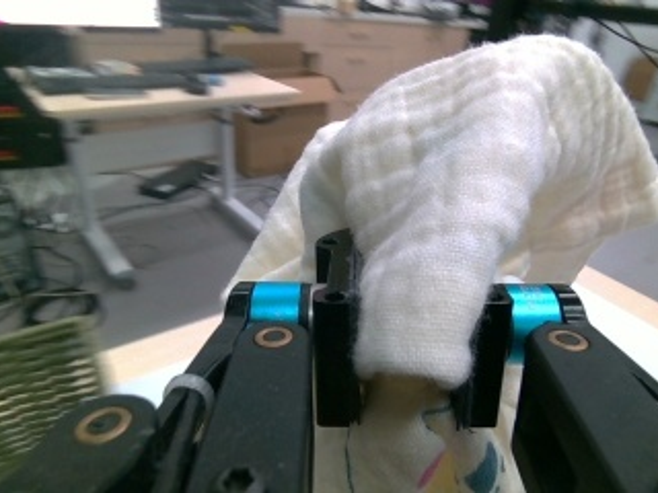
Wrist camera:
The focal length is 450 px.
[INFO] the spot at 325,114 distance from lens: 260 cm
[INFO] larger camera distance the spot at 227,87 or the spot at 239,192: The spot at 239,192
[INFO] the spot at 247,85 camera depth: 165 cm
